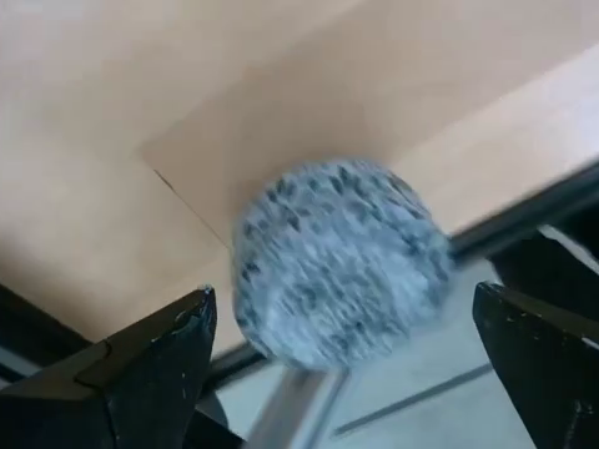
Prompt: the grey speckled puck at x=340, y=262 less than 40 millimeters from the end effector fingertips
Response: Yep.

